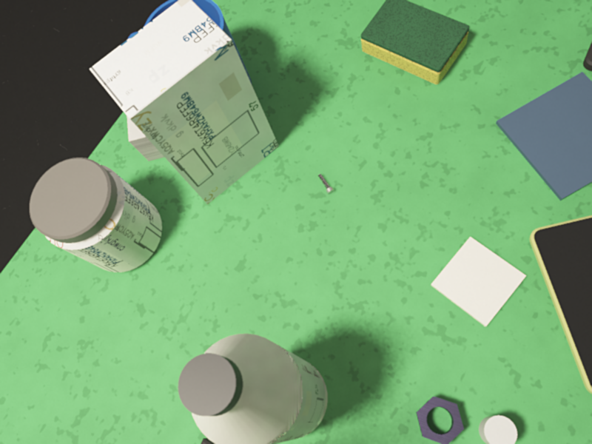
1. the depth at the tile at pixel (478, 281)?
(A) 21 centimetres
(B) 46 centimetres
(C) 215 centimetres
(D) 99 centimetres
(B) 46 centimetres
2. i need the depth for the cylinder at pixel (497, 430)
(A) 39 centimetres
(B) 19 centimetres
(A) 39 centimetres
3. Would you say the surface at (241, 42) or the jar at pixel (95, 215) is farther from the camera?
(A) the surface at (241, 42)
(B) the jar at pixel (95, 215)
(A) the surface at (241, 42)
